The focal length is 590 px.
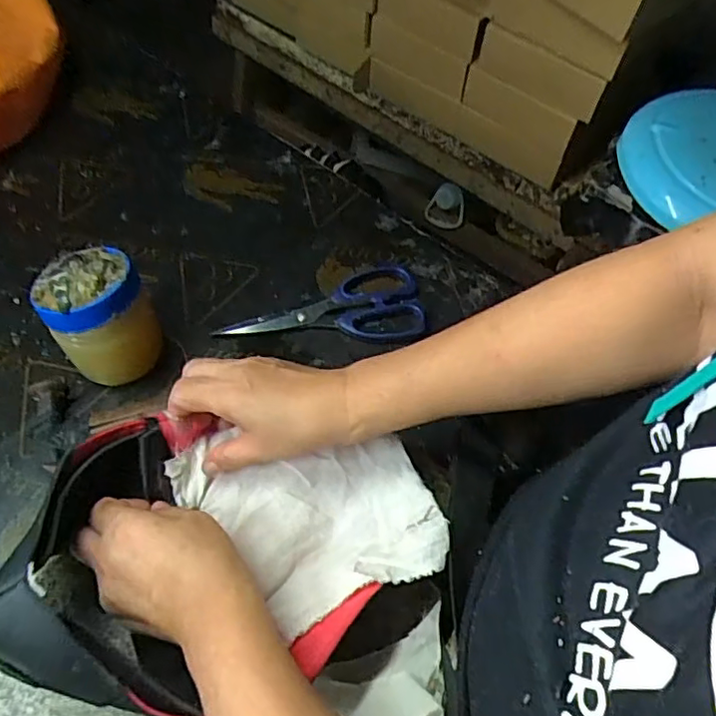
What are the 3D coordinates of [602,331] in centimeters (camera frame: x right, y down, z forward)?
(13.1, -1.4, 31.6)

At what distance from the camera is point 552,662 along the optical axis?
23.4cm

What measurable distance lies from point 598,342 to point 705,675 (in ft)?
0.61

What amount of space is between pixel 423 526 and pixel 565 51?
74.4 cm

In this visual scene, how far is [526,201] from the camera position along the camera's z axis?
107.4 centimetres

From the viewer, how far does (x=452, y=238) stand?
1.34 m

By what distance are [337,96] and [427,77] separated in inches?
10.65

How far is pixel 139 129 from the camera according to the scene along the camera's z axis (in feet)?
2.29

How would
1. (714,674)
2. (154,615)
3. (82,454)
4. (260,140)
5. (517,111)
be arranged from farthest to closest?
(517,111) → (260,140) → (82,454) → (154,615) → (714,674)

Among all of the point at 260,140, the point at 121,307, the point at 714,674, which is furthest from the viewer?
the point at 260,140

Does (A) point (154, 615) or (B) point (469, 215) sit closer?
(A) point (154, 615)

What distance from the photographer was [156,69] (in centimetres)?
75.1

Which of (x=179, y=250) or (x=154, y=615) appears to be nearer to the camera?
(x=154, y=615)

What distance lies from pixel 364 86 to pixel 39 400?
0.96 meters

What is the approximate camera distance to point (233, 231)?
605mm

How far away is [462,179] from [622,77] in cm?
34.7

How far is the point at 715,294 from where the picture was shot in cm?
28.9

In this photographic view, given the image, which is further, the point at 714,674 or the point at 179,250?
the point at 179,250

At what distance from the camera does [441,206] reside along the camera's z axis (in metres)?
1.31

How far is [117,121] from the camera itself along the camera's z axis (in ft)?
2.32

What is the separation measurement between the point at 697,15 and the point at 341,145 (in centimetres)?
115.4

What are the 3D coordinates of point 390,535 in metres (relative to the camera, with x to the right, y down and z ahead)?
(0.022, 0.118, 0.395)

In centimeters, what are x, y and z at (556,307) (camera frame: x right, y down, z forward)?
(11.1, -2.8, 32.9)
